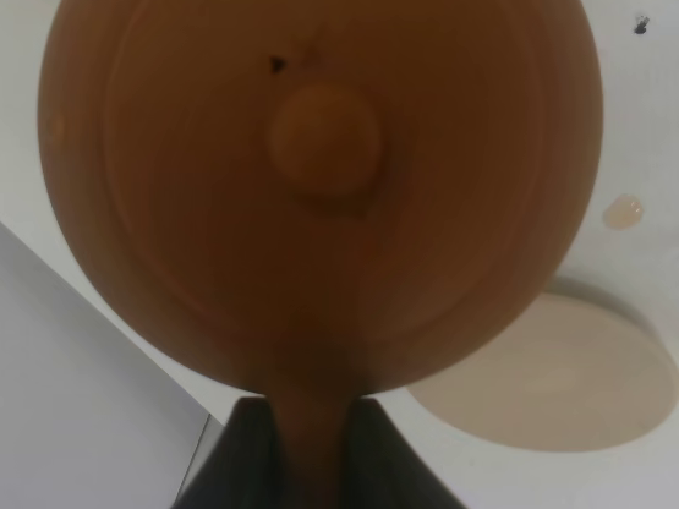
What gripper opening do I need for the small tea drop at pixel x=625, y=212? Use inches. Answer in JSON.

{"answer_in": 0.4}

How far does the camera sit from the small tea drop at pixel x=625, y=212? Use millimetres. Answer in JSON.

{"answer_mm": 224}

